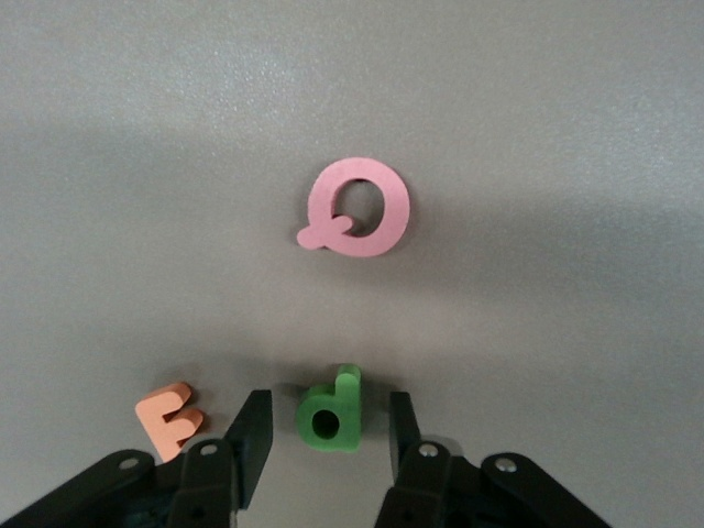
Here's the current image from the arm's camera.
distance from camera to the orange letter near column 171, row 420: 16 cm.
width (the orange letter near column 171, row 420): 2 cm.
